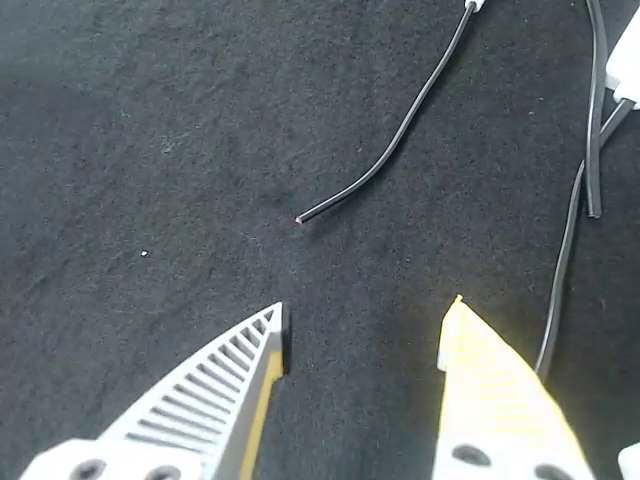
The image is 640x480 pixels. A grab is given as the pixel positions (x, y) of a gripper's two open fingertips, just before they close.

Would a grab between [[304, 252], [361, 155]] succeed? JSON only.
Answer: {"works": false, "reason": "slips"}

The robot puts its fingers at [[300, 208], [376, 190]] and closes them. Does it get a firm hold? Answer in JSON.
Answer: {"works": false, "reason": "slips"}

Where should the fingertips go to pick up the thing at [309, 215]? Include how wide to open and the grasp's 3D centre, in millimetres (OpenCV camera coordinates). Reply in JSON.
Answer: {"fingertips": [[312, 174], [365, 225]], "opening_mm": 33, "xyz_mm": [12, -15, 190]}

